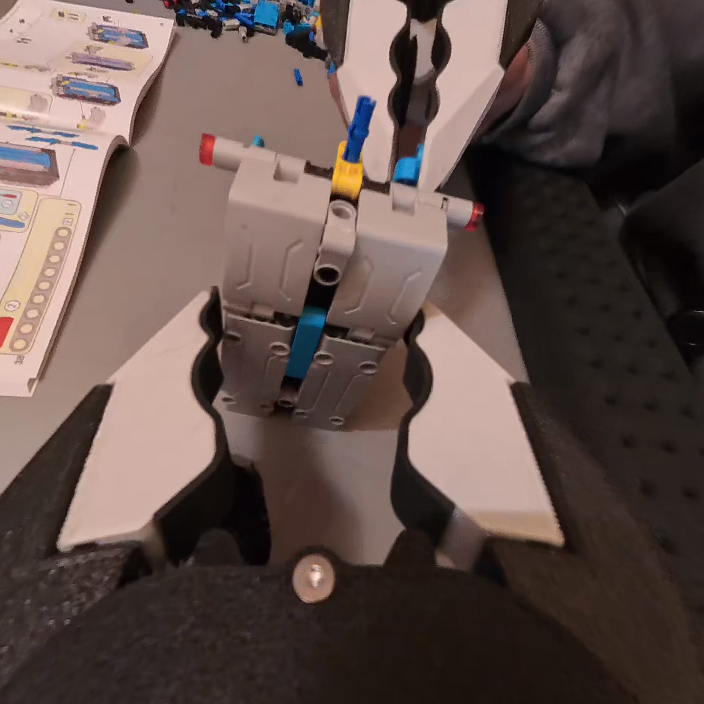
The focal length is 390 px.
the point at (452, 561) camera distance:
73 millimeters
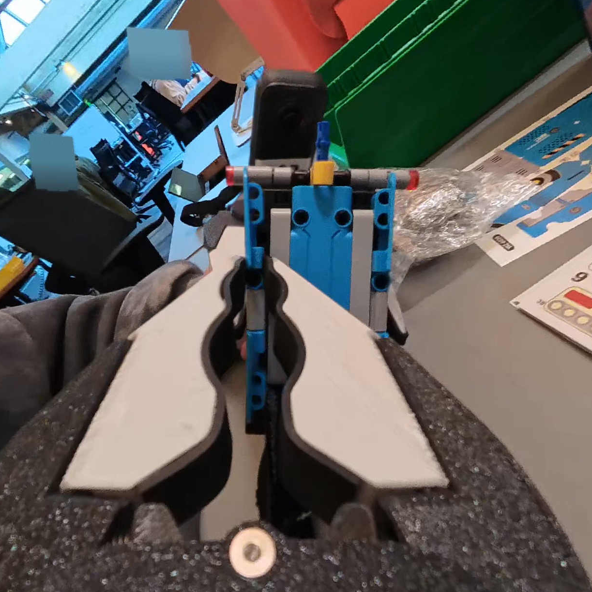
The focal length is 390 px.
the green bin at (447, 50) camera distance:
359 millimeters
